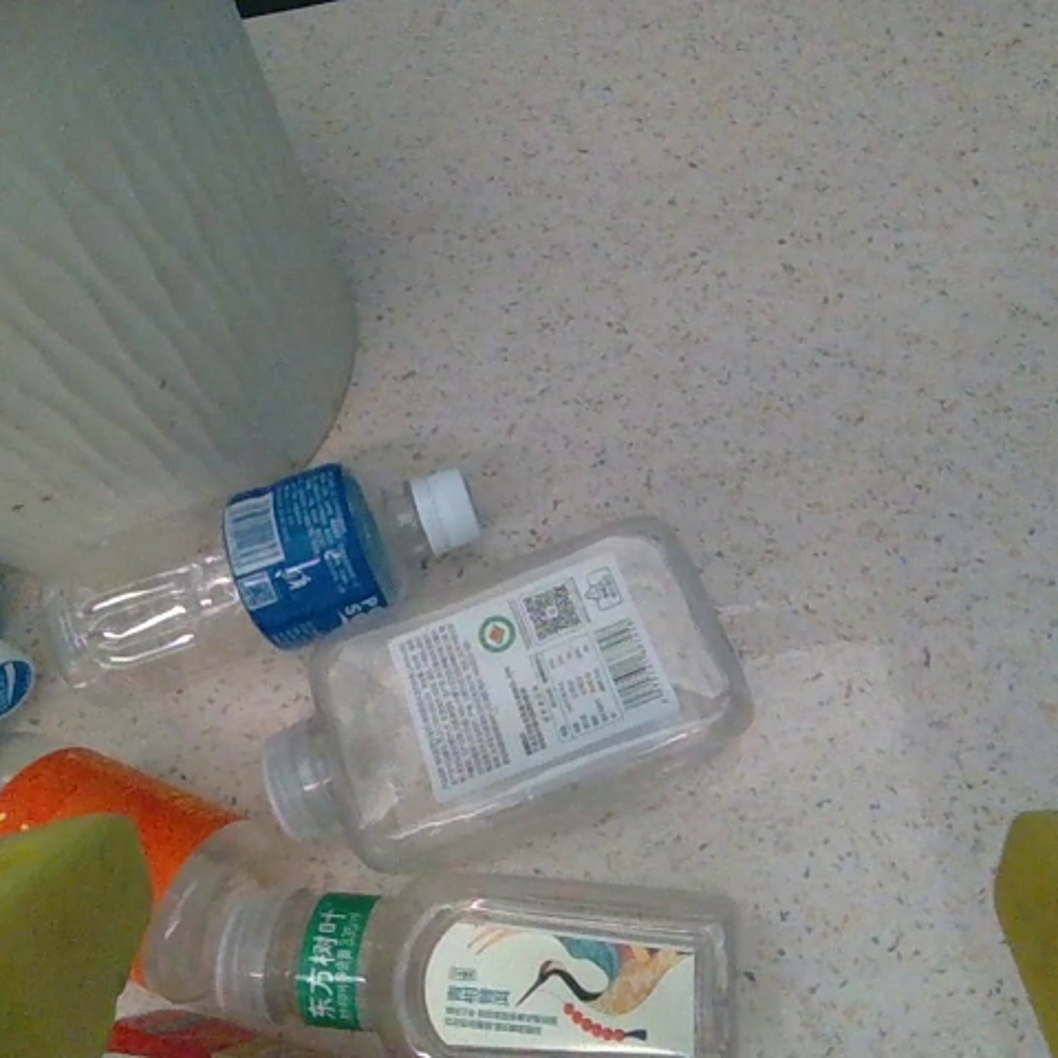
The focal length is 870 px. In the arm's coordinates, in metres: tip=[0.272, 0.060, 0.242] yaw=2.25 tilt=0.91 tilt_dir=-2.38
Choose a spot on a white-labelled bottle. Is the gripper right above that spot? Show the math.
White-labelled bottle: at (519, 695)
Spot straight below the gripper: (632, 914)
Gap right in the picture ~ -0.035 m
Gap up in the picture ~ 0.068 m
Picture right, in the arm's axes = (cos(yaw), sin(yaw)) = (cos(2.25), sin(2.25)) = (-0.628, 0.778)
Picture up, in the arm's axes = (-sin(yaw), cos(yaw)) = (-0.778, -0.628)
Move = gap right * picture right + gap up * picture up = -0.035 * (-0.628, 0.778) + 0.068 * (-0.778, -0.628) = (-0.031, -0.070) m
Target = tip + move = (0.272, 0.060) + (-0.031, -0.070) = (0.241, -0.010) m
Distance to move = sqrt((-0.031)**2 + (-0.070)**2) = 0.077 m
Lined up (within 0.02 m)? 0.077 >= 0.02, so no
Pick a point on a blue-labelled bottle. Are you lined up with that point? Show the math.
Blue-labelled bottle: at (300, 578)
Spot straight below the gripper: (632, 914)
Gap right in the picture ~ -0.113 m
Gap up in the picture ~ 0.110 m
Picture right, in the arm's axes = (cos(yaw), sin(yaw)) = (cos(2.25), sin(2.25)) = (-0.628, 0.778)
Picture up, in the arm's axes = (-sin(yaw), cos(yaw)) = (-0.778, -0.628)
Move = gap right * picture right + gap up * picture up = -0.113 * (-0.628, 0.778) + 0.110 * (-0.778, -0.628) = (-0.015, -0.157) m
Target = tip + move = (0.272, 0.060) + (-0.015, -0.157) = (0.257, -0.097) m
Distance to move = sqrt((-0.015)**2 + (-0.157)**2) = 0.158 m
Lined up (within 0.02 m)? 0.158 >= 0.02, so no
